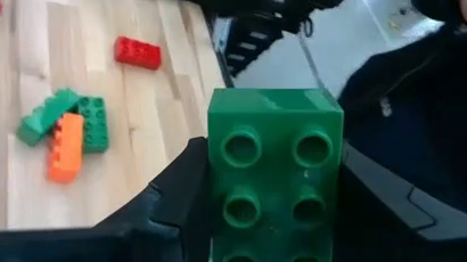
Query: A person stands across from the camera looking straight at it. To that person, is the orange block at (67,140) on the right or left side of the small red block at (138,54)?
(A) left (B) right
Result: B
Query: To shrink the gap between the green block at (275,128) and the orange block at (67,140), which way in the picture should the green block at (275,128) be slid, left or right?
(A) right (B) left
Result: B
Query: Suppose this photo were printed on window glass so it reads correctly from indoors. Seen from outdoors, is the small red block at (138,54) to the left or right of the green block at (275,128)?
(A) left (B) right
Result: B
